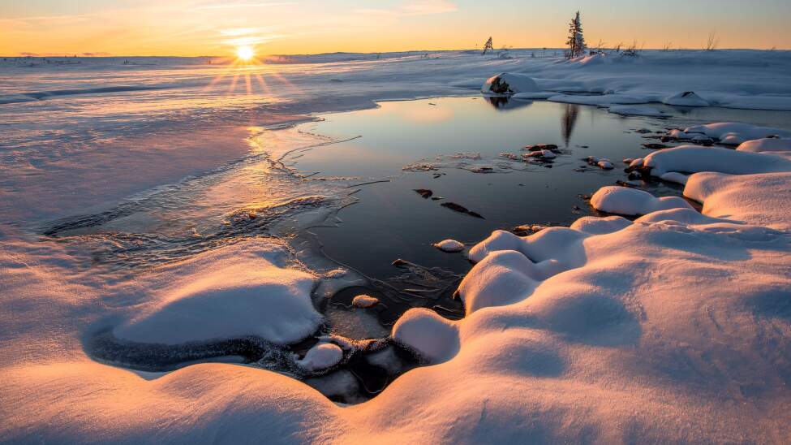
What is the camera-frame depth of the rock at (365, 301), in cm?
378.9
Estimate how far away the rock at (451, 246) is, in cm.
477.7
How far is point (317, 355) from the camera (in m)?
3.076
